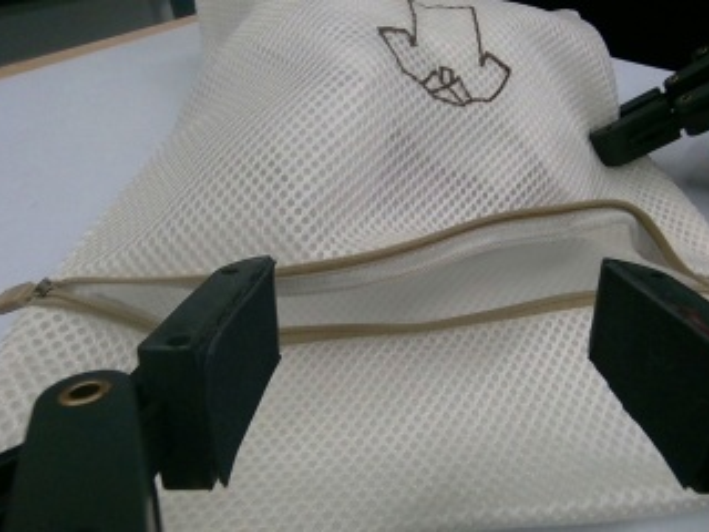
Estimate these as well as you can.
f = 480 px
1. Is it the case that point [142, 100] is closer to the camera than point [295, 233]?
no
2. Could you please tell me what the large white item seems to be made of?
Mesh fabric
3. When you look at this photo, can you tell me which of the two, the bag at [364, 142] or point [619, 145], is positioned farther away from the camera that took it? Tell me briefly.
That would be point [619, 145].
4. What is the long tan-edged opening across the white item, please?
An open zipper
5. Estimate the distance from the camera to point [621, 307]. (Unit: mm) Tell me briefly.
About 89 millimeters from the camera.
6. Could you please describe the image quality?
Slightly soft and grainy
